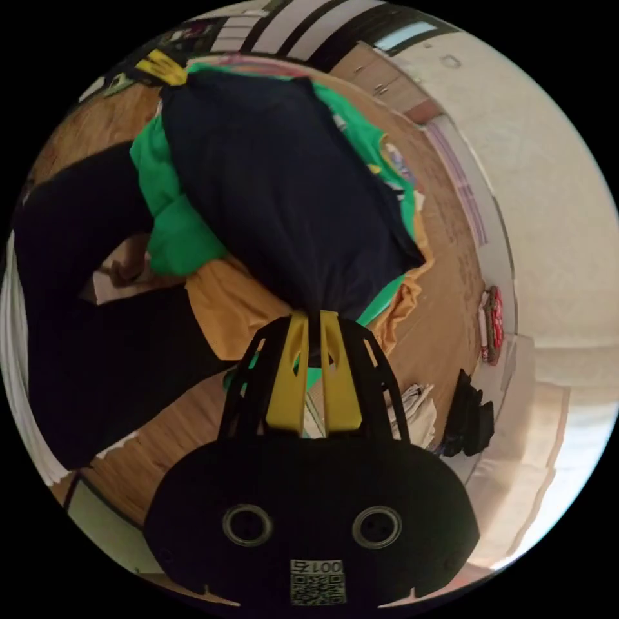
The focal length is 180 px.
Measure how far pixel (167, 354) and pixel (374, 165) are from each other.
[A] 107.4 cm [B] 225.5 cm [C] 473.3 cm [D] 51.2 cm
[D] 51.2 cm
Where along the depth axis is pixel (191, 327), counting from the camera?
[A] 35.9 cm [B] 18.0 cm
[B] 18.0 cm
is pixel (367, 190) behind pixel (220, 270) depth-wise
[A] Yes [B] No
[A] Yes
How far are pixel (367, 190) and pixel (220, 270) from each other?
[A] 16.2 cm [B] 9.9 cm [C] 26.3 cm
[C] 26.3 cm
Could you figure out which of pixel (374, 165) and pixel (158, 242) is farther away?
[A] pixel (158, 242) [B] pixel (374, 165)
[B] pixel (374, 165)
